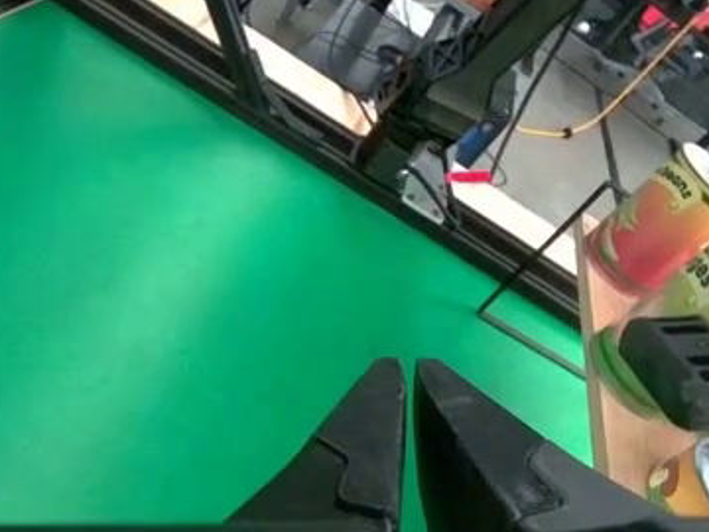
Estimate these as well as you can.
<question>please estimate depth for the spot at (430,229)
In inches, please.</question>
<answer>26.2 inches</answer>
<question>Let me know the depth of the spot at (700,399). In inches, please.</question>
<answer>9.5 inches</answer>
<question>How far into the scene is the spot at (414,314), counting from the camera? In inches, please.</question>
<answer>22.8 inches</answer>
